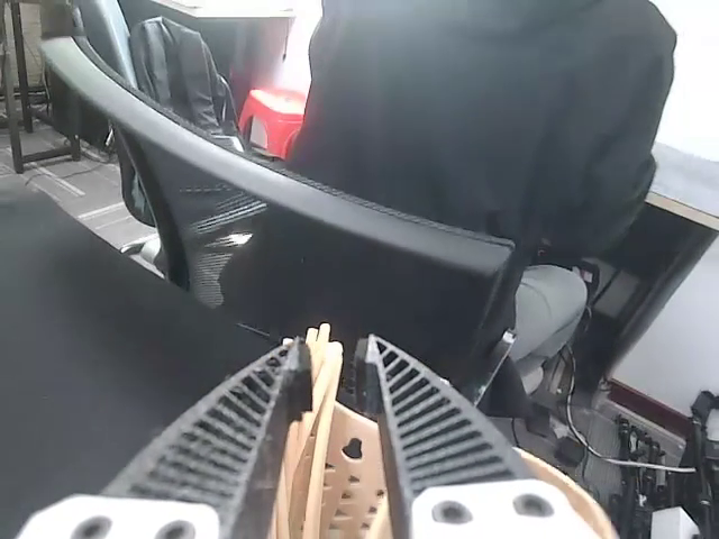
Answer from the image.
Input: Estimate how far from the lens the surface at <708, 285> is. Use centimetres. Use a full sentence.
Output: The surface at <708, 285> has a depth from the camera of 122.4 cm.
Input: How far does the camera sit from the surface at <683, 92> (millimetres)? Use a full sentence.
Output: The distance between the lens and the surface at <683, 92> is 1144 mm.
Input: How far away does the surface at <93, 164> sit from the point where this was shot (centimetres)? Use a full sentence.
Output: The depth of the surface at <93, 164> is 170.3 cm.
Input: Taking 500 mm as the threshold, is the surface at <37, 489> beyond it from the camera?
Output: Nope.
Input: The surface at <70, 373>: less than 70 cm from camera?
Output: Yep.
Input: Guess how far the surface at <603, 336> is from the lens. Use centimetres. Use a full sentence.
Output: The surface at <603, 336> sits 142.6 cm from the camera.
